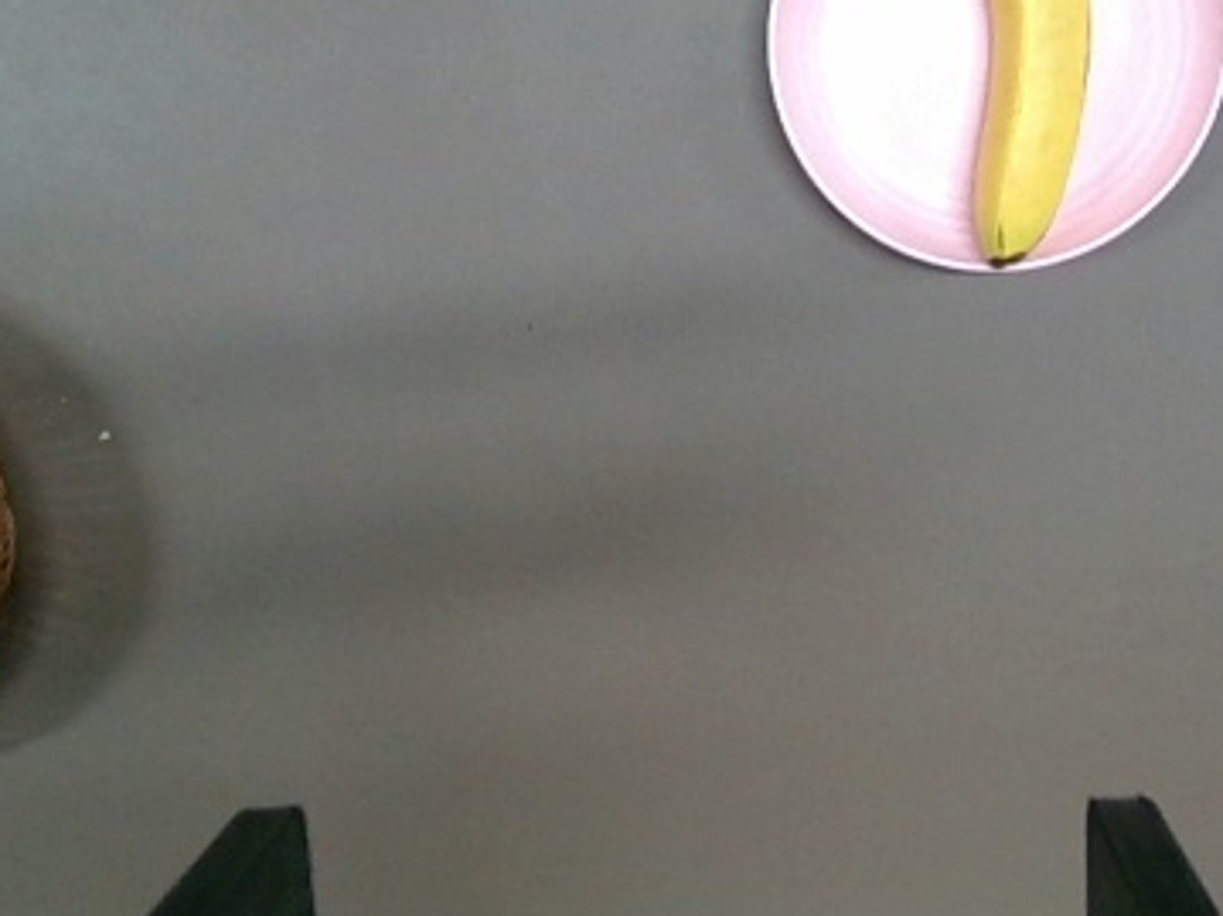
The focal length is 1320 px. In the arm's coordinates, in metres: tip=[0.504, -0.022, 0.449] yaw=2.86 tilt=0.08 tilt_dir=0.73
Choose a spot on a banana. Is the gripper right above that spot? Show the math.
Banana: at (1030, 18)
Spot straight below the gripper: (799, 292)
Error right in the picture ≈ 0.097 m
Error up in the picture ≈ 0.120 m
Picture right, in the arm's axes = (cos(yaw), sin(yaw)) = (cos(2.86), sin(2.86)) = (-0.961, 0.278)
Picture up, in the arm's axes = (-sin(yaw), cos(yaw)) = (-0.278, -0.961)
Move = error right × picture right + error up × picture up = 0.097 × (-0.961, 0.278) + 0.120 × (-0.278, -0.961) = (-0.127, -0.088) m
Target = tip + move = (0.504, -0.022) + (-0.127, -0.088) = (0.377, -0.110) m
Length of the move = √((-0.127)² + (-0.088)²) = 0.155 m
Lined up (within 0.02 m)? 0.155 ≥ 0.02, so no
